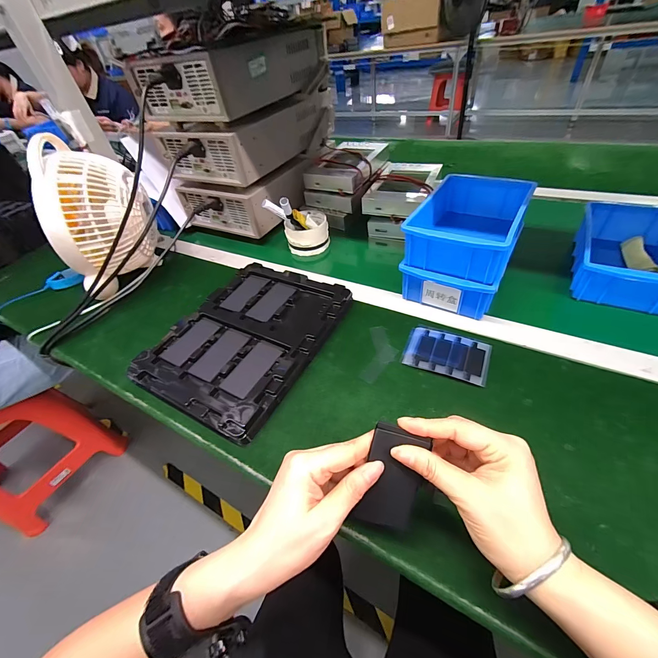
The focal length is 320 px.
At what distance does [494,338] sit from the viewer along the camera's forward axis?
431mm

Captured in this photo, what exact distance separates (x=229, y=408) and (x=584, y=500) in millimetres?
369

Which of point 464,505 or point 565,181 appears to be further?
point 565,181

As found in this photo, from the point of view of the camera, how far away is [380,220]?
2.112 feet

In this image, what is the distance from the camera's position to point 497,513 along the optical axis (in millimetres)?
203

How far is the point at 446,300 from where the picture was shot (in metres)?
0.465

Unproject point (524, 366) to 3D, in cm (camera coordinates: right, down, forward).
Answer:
(24.5, 4.7, 39.6)

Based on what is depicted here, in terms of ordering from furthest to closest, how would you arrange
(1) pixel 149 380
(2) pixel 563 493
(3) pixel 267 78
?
(3) pixel 267 78
(1) pixel 149 380
(2) pixel 563 493

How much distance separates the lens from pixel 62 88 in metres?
0.556

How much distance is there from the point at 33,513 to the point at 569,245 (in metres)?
1.607

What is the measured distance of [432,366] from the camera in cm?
40.5

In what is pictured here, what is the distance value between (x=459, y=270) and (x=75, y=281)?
2.461 feet

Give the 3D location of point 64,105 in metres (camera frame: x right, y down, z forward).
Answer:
(-0.482, -0.407, 0.577)

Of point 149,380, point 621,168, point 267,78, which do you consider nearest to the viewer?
point 149,380

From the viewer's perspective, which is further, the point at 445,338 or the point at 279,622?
the point at 279,622

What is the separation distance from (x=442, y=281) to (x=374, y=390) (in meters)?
0.182

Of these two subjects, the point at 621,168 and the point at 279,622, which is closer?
the point at 279,622

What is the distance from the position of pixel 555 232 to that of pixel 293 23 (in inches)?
24.44

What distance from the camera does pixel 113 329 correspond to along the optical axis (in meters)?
0.531

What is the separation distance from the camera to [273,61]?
0.573m

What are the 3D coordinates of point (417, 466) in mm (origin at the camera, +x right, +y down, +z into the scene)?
(65, 101, 234)

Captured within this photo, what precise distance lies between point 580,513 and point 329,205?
2.105 ft

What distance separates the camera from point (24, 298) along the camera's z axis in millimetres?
618
